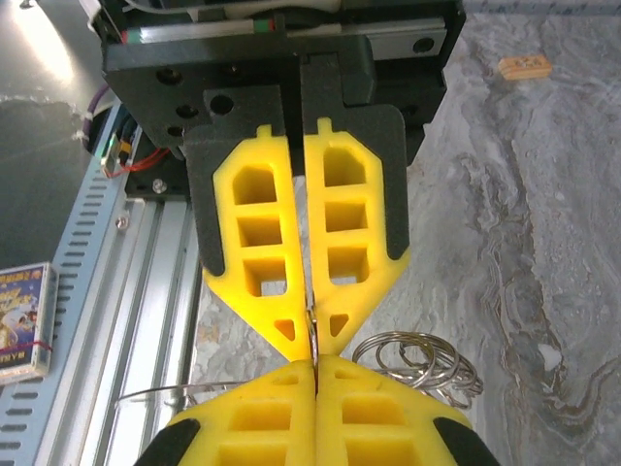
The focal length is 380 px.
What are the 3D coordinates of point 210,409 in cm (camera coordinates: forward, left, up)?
(6.8, 1.8, -3.2)

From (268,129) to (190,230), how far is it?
0.284 metres

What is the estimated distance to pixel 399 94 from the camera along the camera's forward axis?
0.125 m

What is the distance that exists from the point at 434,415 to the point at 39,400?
322 millimetres

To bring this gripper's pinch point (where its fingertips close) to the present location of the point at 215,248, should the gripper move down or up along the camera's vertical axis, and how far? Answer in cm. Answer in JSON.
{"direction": "up", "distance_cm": 3.2}

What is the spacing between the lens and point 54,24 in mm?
527

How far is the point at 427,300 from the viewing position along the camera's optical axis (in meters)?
0.332

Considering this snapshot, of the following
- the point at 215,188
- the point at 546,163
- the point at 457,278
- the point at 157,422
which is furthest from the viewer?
the point at 546,163

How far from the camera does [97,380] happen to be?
0.287 meters

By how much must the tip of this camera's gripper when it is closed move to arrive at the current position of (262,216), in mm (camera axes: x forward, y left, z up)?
(3, 14, 40)

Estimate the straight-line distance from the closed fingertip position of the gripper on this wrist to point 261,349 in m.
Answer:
0.222

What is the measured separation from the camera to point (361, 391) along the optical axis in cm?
7.3

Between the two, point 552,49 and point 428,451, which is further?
point 552,49

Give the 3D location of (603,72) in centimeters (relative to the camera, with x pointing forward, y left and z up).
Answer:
(51.7, -40.1, 22.2)

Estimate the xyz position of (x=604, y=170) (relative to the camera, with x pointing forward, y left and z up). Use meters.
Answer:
(0.420, -0.329, 0.071)

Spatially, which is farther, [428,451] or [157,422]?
[157,422]

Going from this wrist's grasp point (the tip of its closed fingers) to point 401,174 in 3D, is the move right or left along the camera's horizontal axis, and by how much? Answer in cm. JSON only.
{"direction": "right", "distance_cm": 2.2}

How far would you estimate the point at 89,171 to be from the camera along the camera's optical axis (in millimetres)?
393

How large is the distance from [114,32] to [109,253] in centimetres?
18.4

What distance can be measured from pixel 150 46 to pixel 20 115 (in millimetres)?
451

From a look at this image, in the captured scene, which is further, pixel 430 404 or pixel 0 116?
pixel 0 116

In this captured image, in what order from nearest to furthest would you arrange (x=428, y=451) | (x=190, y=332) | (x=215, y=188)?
(x=428, y=451) → (x=215, y=188) → (x=190, y=332)

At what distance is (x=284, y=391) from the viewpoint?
0.073 m

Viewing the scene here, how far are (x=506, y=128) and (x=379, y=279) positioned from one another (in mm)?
435

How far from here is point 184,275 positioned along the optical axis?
13.26 inches

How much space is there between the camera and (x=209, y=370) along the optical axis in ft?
0.964

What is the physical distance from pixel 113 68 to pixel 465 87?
19.16 inches
